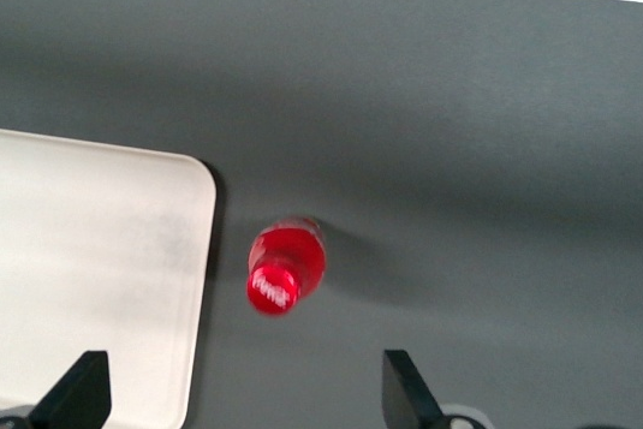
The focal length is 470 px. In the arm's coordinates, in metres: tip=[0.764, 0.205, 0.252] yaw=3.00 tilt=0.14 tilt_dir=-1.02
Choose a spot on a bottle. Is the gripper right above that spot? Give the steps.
Bottle: at (286, 256)
Where the gripper would land: (265, 302)
Offset right in the image ≈ 0.010 m
Offset up in the image ≈ 0.021 m
Image right, in the arm's axes = (cos(yaw), sin(yaw)) = (cos(3.00), sin(3.00)) = (-0.990, 0.141)
Image up, in the arm's axes = (-sin(yaw), cos(yaw)) = (-0.141, -0.990)
Move = offset right * image right + offset up * image up = 0.010 * (-0.990, 0.141) + 0.021 * (-0.141, -0.990) = (-0.013, -0.019) m
Target = tip + move = (0.764, 0.205) + (-0.013, -0.019) = (0.751, 0.186) m
Length of the move = sqrt((-0.013)^2 + (-0.019)^2) = 0.023 m
Lined up (within 0.02 m)? 0.023 >= 0.02, so no
